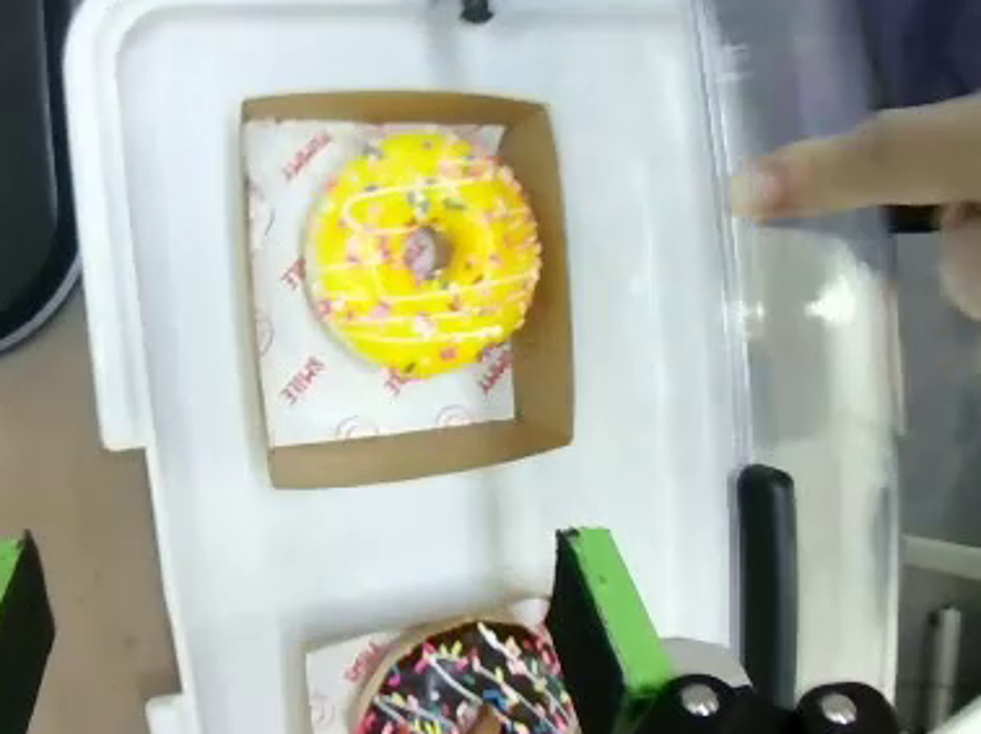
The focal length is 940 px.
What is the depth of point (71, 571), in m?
0.334
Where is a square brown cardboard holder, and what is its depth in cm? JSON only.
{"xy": [546, 379], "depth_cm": 38.1}
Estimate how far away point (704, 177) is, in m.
0.440
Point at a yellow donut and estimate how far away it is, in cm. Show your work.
Location: (424, 252)
Edge pixels: (358, 353), (492, 159)
Size in pixels = √((492 - 358)² + (353 - 159)²) = 236 px
Physical size ≈ 9.0 cm
Depth = focal length × physical size / size in pixels = 940 × 9.0 / 236 = 35.8 cm
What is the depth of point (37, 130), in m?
0.338
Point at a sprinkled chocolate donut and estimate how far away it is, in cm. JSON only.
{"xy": [465, 724], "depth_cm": 34.5}
